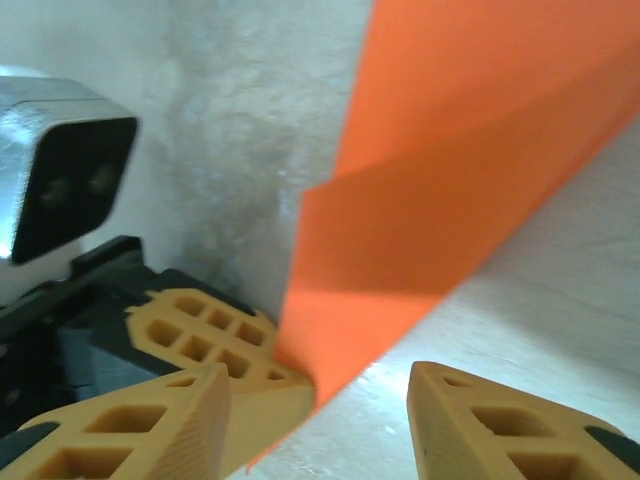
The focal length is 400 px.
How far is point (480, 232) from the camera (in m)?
0.108
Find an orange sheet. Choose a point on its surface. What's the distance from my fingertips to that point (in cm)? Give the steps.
Where the fingertips would meet: at (320, 379), depth ~ 9.4 cm
Orange sheet: at (485, 99), depth ~ 10.3 cm
Forward = object depth - fingertip depth = 10.3 - 9.4 = 0.9 cm
Right of the fingertips ~ 4.4 cm
Down from the fingertips ~ -7.0 cm
Total distance = sqrt(forward**2 + right**2 + down**2) = sqrt(0.9**2 + 4.4**2 + (-7.0)**2) = 8.3 cm
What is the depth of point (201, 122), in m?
0.167
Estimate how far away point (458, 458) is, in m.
0.064
